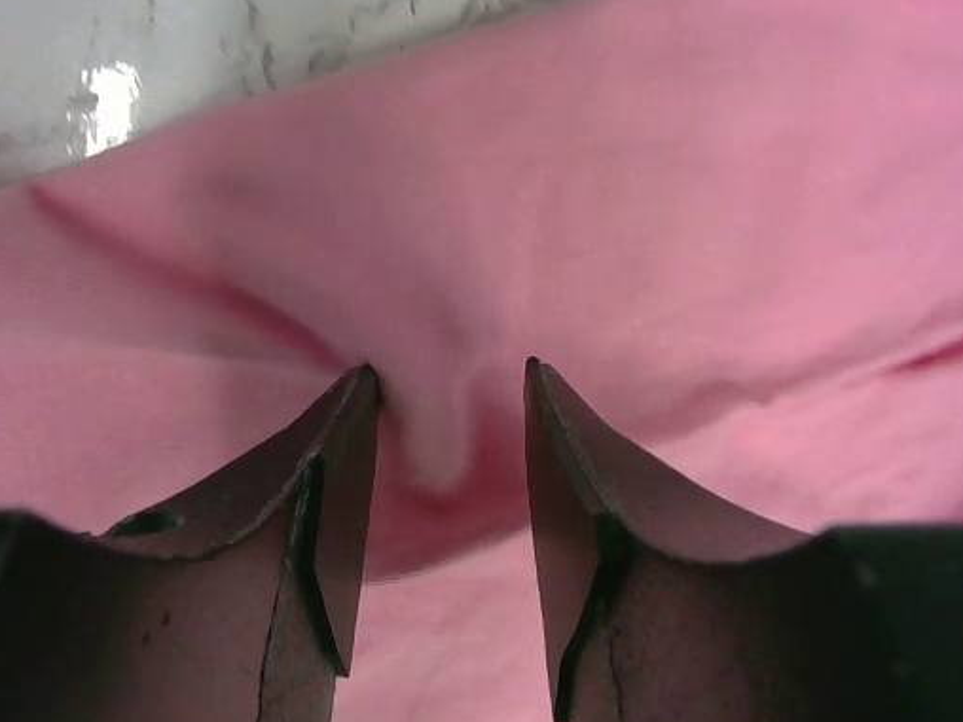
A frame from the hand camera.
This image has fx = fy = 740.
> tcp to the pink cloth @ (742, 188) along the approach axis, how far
52mm
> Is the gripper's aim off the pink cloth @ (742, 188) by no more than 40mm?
nope
